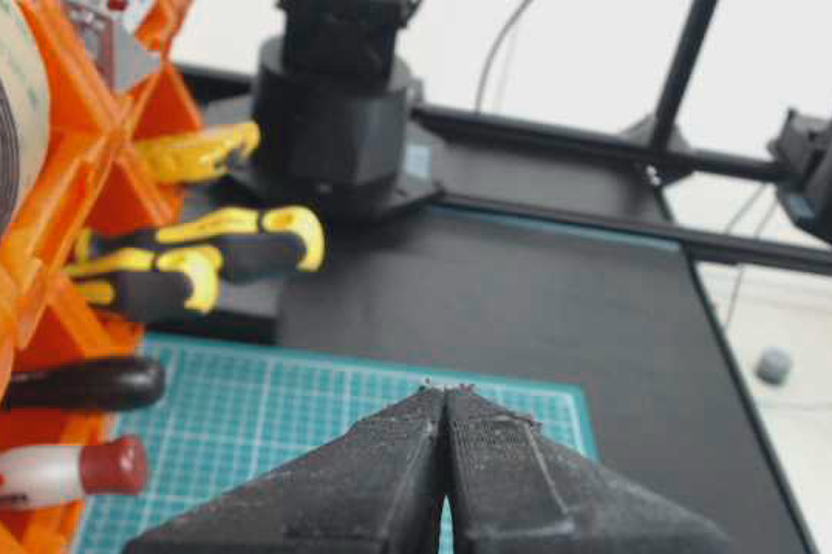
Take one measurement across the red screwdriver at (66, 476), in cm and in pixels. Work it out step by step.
Physical size ≈ 1.7 cm
Edges: (63, 446), (69, 502)
Size in the image = sqrt((69 - 63)^2 + (502 - 446)^2) = 56 px
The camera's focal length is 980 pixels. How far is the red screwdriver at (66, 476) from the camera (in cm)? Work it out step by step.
Depth = focal length * physical size / size in the image = 980 * 1.7 / 56 = 29.8 cm
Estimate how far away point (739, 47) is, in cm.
175.7
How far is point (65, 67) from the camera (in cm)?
27.9
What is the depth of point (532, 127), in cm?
89.3
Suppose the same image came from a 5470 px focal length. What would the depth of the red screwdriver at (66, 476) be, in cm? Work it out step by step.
Depth = focal length * physical size / size in the image = 5470 * 1.7 / 56 = 166.1 cm
